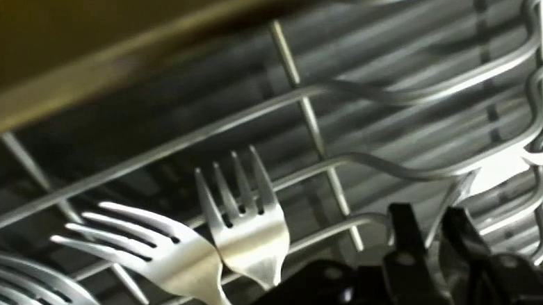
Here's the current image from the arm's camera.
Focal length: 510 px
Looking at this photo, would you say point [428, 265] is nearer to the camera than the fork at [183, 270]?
yep

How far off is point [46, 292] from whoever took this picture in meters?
0.183 meters

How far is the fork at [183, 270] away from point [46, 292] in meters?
0.045 meters

